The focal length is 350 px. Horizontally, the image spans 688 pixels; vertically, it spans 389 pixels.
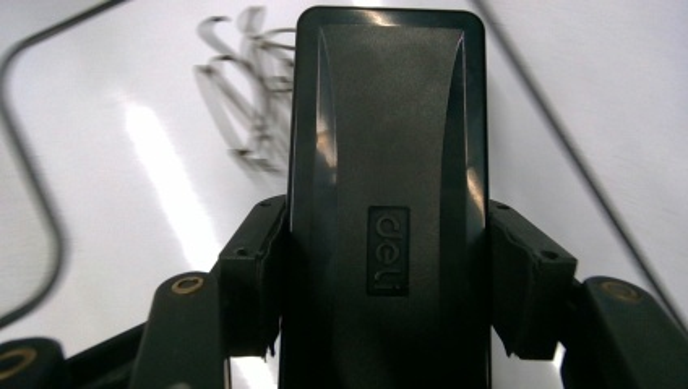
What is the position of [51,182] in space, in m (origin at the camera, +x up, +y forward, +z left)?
(0.004, 0.116, 0.097)

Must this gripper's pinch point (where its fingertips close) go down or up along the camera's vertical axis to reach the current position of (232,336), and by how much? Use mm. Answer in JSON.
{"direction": "down", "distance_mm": 19}

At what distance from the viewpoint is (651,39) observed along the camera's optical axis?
4.95 inches

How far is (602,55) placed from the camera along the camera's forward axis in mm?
125

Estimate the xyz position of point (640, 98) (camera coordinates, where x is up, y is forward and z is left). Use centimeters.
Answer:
(3.4, 12.3, -10.4)

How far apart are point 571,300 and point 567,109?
3.41 inches

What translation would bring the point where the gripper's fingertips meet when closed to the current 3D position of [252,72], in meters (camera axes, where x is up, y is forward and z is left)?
(0.048, 0.007, 0.040)

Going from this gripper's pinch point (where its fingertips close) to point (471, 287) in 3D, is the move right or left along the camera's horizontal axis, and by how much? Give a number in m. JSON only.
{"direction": "right", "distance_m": 0.017}

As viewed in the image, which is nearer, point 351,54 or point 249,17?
point 351,54

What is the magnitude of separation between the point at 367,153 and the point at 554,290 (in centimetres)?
4.3

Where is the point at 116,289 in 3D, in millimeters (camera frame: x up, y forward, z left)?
(-30, 112, 72)

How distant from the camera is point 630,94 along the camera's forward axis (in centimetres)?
12.3

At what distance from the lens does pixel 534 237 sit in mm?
68

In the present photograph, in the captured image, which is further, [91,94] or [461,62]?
[91,94]

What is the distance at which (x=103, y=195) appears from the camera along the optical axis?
0.378 ft

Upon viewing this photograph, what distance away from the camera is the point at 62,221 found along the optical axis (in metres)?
0.114

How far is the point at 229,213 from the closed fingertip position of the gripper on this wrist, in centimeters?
4.6

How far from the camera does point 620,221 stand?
0.382 feet

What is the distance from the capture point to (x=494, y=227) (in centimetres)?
7.4

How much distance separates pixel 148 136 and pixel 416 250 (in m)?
0.097

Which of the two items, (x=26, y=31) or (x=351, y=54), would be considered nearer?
(x=351, y=54)

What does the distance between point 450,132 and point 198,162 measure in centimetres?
8.2

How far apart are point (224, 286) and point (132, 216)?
0.073m

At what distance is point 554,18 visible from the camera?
0.127 meters

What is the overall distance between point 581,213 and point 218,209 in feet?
0.390
